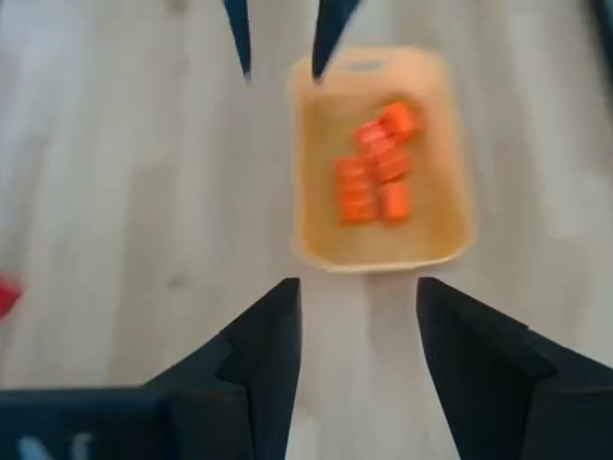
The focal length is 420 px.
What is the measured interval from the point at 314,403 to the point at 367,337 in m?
0.075

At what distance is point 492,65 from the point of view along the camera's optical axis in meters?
0.466

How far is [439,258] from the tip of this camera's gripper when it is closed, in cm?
25.2

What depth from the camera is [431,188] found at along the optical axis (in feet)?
1.295

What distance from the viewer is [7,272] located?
421 mm

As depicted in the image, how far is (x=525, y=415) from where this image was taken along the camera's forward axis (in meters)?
0.062

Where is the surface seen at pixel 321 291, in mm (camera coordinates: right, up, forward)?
(15, -59, 398)

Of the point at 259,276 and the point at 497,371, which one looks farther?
the point at 259,276

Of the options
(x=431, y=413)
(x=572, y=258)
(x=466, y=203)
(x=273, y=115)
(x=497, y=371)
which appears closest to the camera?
(x=497, y=371)

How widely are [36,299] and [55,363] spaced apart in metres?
0.066

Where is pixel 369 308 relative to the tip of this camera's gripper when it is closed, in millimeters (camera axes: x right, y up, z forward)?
(45, -57, 282)

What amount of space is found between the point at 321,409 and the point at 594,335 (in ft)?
0.866

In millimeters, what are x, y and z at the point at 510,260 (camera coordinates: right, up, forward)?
(202, -30, 397)

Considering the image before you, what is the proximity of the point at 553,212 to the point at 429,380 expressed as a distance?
8.37 inches

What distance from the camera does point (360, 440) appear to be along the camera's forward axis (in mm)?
358

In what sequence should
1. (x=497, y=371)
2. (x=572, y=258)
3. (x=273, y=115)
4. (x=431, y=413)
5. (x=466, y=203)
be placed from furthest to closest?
(x=273, y=115) > (x=572, y=258) > (x=431, y=413) > (x=466, y=203) > (x=497, y=371)

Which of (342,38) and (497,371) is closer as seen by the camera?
(497,371)

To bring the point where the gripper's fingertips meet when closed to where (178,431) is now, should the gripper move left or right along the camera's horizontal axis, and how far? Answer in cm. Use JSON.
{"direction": "left", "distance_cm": 2.7}

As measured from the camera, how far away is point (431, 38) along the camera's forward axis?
481mm

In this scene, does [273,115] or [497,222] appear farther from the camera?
[273,115]

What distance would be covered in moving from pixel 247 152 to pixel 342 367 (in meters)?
0.241

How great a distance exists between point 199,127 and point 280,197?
0.406 feet

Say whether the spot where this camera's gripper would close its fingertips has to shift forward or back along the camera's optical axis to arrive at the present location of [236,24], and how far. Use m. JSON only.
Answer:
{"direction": "forward", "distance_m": 0.133}

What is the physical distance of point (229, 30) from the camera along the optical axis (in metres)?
0.499

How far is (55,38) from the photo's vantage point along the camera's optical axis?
0.507 metres

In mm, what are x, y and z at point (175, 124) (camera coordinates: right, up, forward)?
(-144, 117, 461)

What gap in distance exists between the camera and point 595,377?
0.183ft
